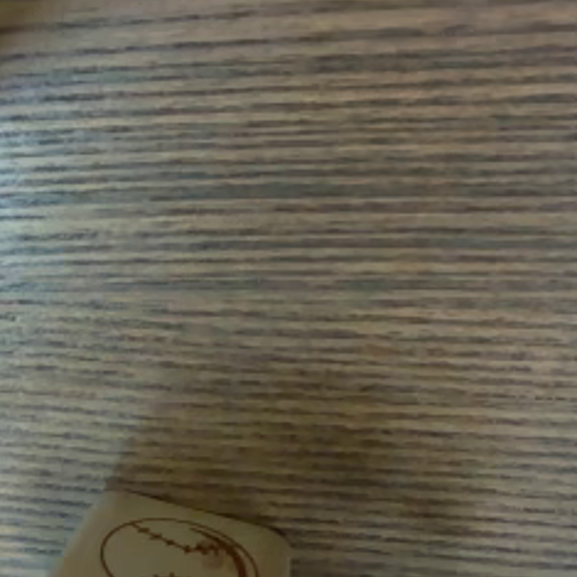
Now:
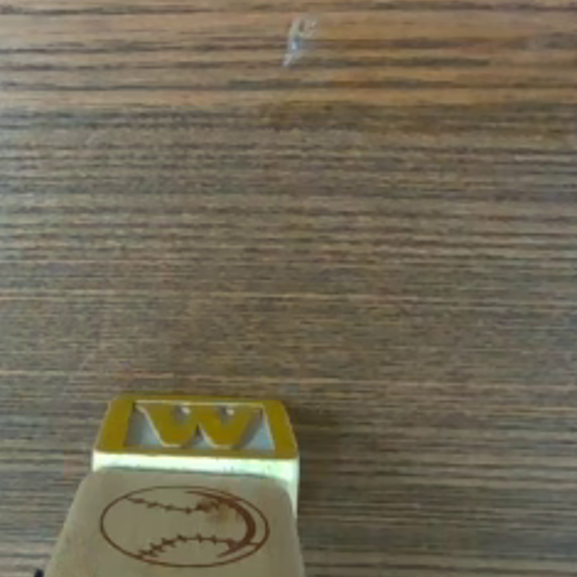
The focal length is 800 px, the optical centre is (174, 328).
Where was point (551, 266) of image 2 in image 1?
out of view
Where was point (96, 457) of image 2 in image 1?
moved
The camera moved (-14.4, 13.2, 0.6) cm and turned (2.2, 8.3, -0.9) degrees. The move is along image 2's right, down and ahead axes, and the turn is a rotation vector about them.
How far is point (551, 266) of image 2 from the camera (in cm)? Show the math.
Match in image 1: out of view, so can't triangulate
Estimated depth ≈ 13.4 cm
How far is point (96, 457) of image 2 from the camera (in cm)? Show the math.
Match in image 1: it moved, so can't triangulate
Estimated depth ≈ 11.7 cm
